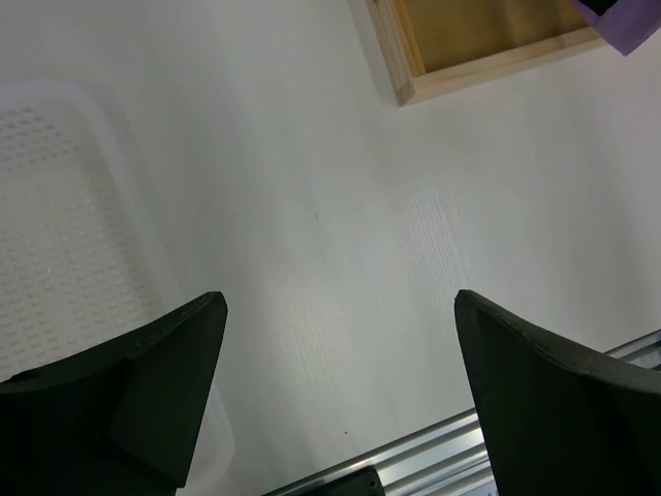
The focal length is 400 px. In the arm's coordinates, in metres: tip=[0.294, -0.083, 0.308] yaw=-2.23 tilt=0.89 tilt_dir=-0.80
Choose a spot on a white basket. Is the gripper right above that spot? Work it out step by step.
White basket: at (86, 273)
Going straight down, the gripper lands at: (295, 268)
Offset right in the image ≈ -0.209 m
Offset up in the image ≈ -0.003 m
Image right, in the arm's axes = (cos(yaw), sin(yaw)) = (cos(-2.23), sin(-2.23)) = (-0.612, -0.790)
Image up, in the arm's axes = (-sin(yaw), cos(yaw)) = (0.790, -0.612)
Move = offset right × image right + offset up × image up = -0.209 × (-0.612, -0.790) + (-0.003) × (0.790, -0.612) = (0.126, 0.167) m
Target = tip + move = (0.294, -0.083) + (0.126, 0.167) = (0.420, 0.084) m
Length of the move = √(0.126² + 0.167²) = 0.209 m
Lined up (within 0.02 m)? 0.209 ≥ 0.02, so no
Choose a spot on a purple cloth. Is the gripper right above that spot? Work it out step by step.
Purple cloth: at (630, 21)
Going straight down, the gripper lands at: (295, 268)
Offset right in the image ≈ 0.281 m
Offset up in the image ≈ 0.217 m
Image right, in the arm's axes = (cos(yaw), sin(yaw)) = (cos(-2.23), sin(-2.23)) = (-0.612, -0.790)
Image up, in the arm's axes = (-sin(yaw), cos(yaw)) = (0.790, -0.612)
Move = offset right × image right + offset up × image up = 0.281 × (-0.612, -0.790) + 0.217 × (0.790, -0.612) = (-0.001, -0.355) m
Target = tip + move = (0.294, -0.083) + (-0.001, -0.355) = (0.293, -0.438) m
Length of the move = √((-0.001)² + (-0.355)²) = 0.355 m
Lined up (within 0.02 m)? 0.355 ≥ 0.02, so no
